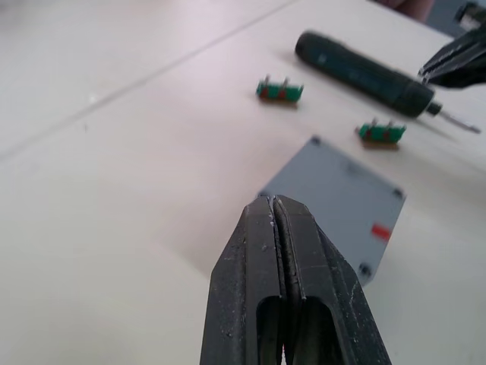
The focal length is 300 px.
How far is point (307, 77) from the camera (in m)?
0.364
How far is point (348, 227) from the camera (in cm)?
16.8
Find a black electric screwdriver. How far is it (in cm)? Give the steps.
Position in the image: (393, 89)
Edge pixels: (381, 101), (396, 72)
Size in pixels = √((396 − 381)² + (101 − 72)²) = 33 px
Physical size ≈ 3.6 cm
Distance = focal length × physical size / size in pixels = 300 × 3.6 / 33 = 32.7 cm
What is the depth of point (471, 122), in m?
0.379
